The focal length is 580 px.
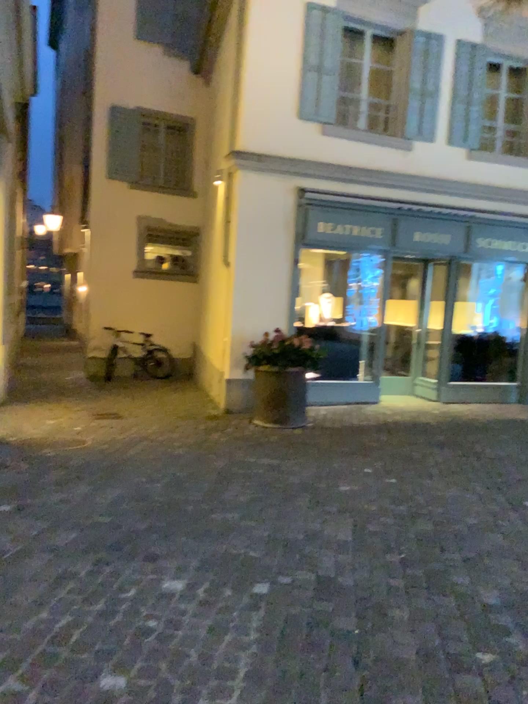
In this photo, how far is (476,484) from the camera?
178 inches

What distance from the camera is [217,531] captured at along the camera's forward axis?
129 inches

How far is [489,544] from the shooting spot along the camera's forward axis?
331 cm

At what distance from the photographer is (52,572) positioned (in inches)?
104

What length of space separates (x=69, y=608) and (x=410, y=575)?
159cm

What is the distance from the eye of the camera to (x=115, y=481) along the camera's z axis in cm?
404

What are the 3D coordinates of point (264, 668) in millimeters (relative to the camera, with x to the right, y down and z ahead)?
(4, 1127, 2020)

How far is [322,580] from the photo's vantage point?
2.74m

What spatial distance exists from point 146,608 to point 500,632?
145cm

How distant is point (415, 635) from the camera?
2.30 m

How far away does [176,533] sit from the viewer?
10.5ft

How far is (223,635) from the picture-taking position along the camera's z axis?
7.26 feet

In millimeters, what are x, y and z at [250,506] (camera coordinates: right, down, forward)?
(-82, 1042, 3742)

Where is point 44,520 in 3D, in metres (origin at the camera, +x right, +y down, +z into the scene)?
(-1.23, 0.99, 3.27)
